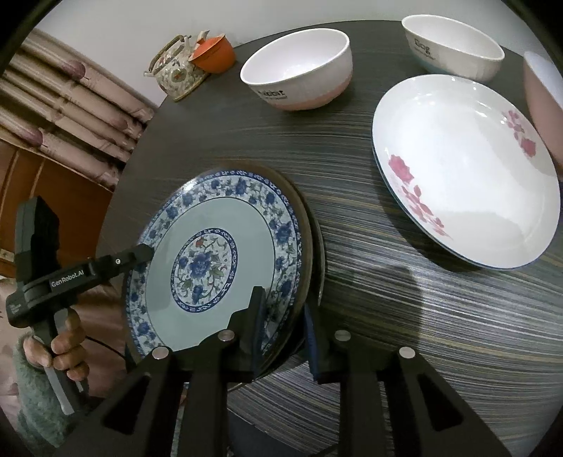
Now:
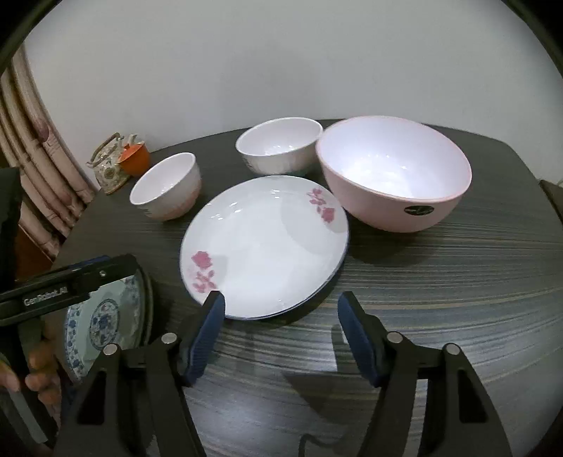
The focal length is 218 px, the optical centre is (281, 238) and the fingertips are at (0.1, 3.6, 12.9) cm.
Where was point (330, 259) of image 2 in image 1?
[545, 202]
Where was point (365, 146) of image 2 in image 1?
out of view
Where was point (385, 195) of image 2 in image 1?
out of view
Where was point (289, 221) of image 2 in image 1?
[491, 140]
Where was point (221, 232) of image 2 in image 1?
[411, 132]
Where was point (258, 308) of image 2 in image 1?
[488, 249]
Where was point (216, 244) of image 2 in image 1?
[409, 148]
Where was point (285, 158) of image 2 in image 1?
[475, 62]
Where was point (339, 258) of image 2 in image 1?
[558, 209]
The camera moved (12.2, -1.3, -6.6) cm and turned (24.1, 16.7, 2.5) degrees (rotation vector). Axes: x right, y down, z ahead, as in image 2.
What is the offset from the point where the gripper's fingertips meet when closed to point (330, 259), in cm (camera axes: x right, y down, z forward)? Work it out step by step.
Match in image 1: (545, 202)
Lens distortion: too large to triangulate
Depth ≈ 18.2 cm
Right of the camera = (x - centre x) × depth / focal length = (330 - 281) × 18.2 / 218 = 4.1 cm
Down from the camera = (y - centre y) × depth / focal length = (259 - 238) × 18.2 / 218 = 1.8 cm
From the fingertips = (right, down, depth) - fingertips = (4.1, 1.8, 18.2) - (0.1, 3.6, 12.9) = (4.0, -1.8, 5.3) cm
Between the fingers? no
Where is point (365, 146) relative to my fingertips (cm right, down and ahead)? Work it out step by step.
Match in image 1: out of view, so can't triangulate
Depth ≈ 22.3 cm
Right of the camera ≈ 9.8 cm
Down from the camera ≈ -10.6 cm
From the fingertips = (right, down, depth) - fingertips = (9.8, -10.6, 22.3) - (0.1, 3.6, 12.9) = (9.7, -14.2, 9.4) cm
Between the fingers? no
